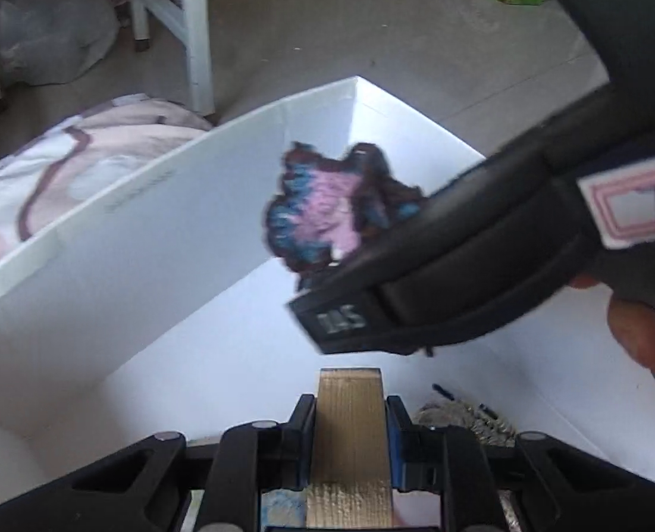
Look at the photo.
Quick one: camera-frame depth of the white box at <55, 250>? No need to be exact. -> 0.16 metres
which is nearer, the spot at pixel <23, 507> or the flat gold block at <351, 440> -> The spot at pixel <23, 507>
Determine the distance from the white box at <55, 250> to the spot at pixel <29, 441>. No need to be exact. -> 0.11 metres
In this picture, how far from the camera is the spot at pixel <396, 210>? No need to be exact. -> 0.14 metres
